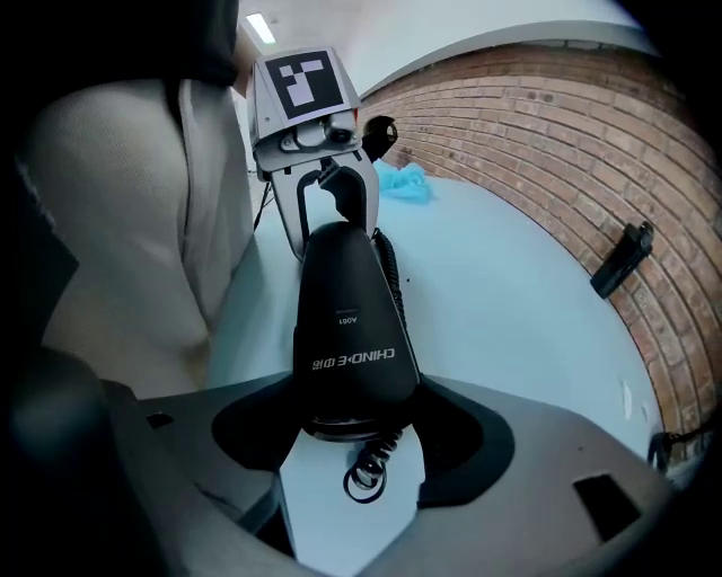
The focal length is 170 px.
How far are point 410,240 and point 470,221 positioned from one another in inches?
7.59

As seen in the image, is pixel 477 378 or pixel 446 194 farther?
pixel 446 194

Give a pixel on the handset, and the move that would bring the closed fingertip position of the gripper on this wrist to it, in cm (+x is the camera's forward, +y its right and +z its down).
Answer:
[344,327], offset (-0.8, -0.2, -3.2)

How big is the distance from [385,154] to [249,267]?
2009 mm

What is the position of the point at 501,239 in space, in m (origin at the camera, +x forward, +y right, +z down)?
(0.275, 0.281, -0.105)

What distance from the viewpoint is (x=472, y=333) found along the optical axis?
0.469 feet

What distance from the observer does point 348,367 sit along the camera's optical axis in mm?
84

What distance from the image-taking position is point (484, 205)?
40.3 cm

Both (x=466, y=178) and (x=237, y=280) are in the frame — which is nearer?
(x=237, y=280)

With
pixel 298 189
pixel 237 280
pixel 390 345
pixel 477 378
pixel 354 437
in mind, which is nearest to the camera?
pixel 354 437

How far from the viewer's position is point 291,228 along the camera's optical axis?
0.477 ft

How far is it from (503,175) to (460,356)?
0.789 metres

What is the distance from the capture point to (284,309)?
6.01 inches

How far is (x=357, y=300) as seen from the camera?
0.359ft

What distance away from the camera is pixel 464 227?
28.6 cm

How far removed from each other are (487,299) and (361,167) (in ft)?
0.677

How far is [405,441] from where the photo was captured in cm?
9.0

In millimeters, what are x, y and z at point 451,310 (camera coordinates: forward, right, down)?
(160, 93, 18)
